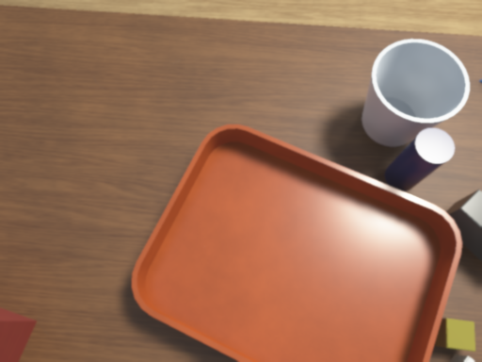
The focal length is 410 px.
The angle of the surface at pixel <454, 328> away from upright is 90°.
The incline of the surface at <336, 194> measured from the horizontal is 0°.
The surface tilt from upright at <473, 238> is 0°.
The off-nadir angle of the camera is 19°.
